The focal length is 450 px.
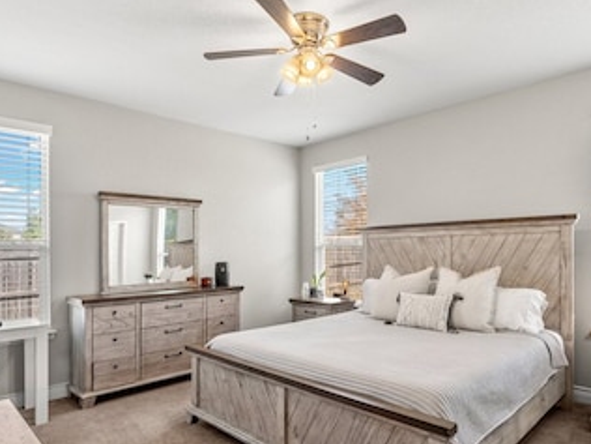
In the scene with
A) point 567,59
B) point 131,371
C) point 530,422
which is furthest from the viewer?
point 131,371

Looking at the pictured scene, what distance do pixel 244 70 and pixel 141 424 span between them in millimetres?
2868

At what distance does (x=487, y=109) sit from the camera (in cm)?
427

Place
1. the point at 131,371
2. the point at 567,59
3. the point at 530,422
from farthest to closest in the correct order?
the point at 131,371 → the point at 567,59 → the point at 530,422

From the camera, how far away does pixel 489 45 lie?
3259 mm

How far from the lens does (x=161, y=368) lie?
4.34 meters

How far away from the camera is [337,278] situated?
5713 millimetres

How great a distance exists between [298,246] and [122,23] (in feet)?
12.3

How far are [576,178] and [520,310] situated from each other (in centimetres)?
124

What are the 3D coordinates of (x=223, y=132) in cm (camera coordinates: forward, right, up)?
(551, -83, 103)

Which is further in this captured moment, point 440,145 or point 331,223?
point 331,223

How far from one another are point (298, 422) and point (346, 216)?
138 inches

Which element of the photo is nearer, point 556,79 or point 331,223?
point 556,79

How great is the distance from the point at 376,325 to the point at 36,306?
300 centimetres

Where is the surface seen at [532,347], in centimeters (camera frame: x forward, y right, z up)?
(286, 160, -85)

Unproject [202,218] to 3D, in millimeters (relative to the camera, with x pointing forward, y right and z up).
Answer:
(5273, -1041, 9)

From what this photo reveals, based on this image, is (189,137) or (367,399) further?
(189,137)

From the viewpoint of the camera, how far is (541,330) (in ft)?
10.8

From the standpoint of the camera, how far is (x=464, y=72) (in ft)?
12.2

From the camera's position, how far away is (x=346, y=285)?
550 centimetres

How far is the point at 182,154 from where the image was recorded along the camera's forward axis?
513cm

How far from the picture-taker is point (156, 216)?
490 centimetres

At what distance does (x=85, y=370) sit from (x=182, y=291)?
3.89 feet
